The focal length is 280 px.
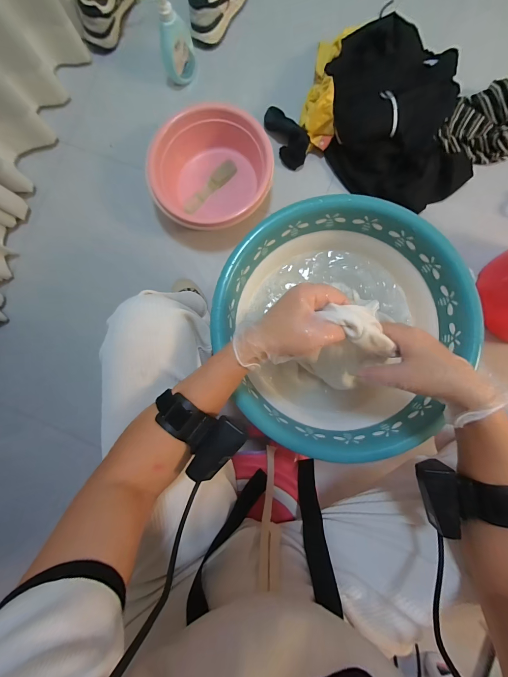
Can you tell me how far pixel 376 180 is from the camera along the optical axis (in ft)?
2.520

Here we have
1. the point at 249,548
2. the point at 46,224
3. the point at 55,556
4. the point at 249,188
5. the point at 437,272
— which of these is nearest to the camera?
the point at 55,556

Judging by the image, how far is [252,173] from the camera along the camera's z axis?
0.793 m

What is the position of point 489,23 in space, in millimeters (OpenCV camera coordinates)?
(721, -967, 851)

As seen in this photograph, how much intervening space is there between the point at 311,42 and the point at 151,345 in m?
1.164

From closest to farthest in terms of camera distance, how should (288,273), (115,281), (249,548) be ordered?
1. (249,548)
2. (288,273)
3. (115,281)

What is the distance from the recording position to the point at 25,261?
2.838ft

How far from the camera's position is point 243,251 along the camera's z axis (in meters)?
0.409

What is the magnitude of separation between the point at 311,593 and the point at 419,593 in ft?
0.407

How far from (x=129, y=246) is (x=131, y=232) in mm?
59

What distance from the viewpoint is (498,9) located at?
0.829 m

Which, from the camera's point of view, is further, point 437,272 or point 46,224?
point 46,224

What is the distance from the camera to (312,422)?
489 millimetres

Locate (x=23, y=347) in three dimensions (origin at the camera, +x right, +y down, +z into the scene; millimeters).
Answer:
(-703, 28, 845)

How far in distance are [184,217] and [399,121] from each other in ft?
1.945

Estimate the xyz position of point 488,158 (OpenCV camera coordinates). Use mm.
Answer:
(640, -492, 758)

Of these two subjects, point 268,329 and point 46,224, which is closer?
point 268,329

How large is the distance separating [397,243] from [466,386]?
258 mm

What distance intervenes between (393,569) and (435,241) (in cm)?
43.4

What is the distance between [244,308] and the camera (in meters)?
0.478

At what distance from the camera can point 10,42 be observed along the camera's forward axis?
70.9 cm

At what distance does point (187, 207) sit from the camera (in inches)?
30.32

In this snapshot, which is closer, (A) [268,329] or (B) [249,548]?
(A) [268,329]
